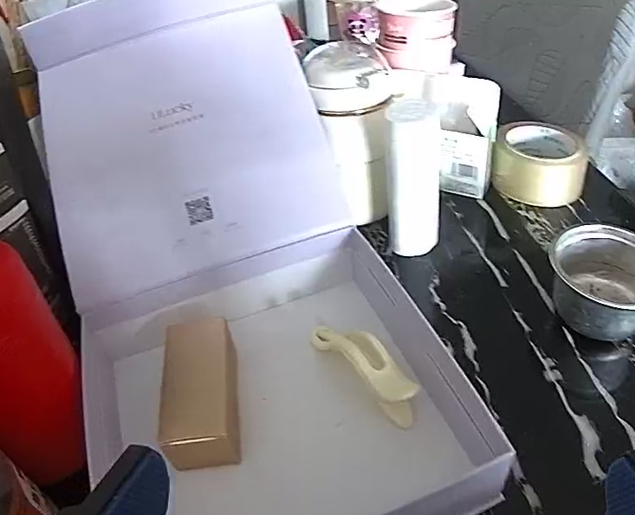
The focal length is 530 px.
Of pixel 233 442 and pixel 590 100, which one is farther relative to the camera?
pixel 590 100

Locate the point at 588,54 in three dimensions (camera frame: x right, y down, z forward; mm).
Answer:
(340, -270, 587)

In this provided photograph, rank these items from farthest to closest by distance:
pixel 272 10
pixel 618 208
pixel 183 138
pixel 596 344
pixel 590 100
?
pixel 590 100
pixel 618 208
pixel 272 10
pixel 183 138
pixel 596 344

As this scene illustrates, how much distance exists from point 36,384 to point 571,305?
363 mm

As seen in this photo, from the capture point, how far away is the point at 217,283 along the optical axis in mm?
397

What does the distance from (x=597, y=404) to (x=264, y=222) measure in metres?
0.276

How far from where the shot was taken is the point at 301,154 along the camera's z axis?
1.361 feet

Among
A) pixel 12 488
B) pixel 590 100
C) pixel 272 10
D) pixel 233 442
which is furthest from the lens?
pixel 590 100

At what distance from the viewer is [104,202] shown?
38.8 centimetres

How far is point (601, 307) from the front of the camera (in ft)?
1.073

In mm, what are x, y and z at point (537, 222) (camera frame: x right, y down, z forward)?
(212, -37, 484)

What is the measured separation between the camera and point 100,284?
1.230 ft

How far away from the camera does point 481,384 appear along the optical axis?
0.351 metres

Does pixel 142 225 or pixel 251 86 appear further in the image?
pixel 251 86

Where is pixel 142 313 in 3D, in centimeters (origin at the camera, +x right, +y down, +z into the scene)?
(-13.4, 4.1, 38.8)

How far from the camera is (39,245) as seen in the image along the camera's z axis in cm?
37.3

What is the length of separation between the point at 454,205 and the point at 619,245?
17.9 cm

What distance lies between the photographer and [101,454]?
29.2cm

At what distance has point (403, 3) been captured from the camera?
52.2 cm

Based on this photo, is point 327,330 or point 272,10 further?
point 272,10

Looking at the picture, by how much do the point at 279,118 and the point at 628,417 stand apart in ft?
1.139

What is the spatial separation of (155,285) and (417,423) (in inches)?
8.30

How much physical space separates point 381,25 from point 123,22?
0.260 meters
